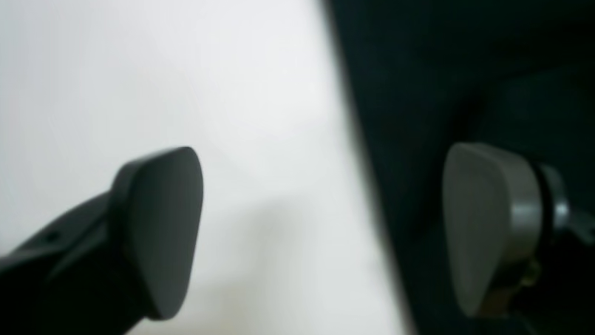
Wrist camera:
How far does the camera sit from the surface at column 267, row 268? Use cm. About 23.5 centimeters.
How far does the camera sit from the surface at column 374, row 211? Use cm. About 19.9 centimeters.
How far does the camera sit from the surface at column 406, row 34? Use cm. About 18.9 centimeters.
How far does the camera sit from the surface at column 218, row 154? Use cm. About 25.1 centimeters.
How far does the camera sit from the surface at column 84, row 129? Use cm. About 31.9 centimeters.
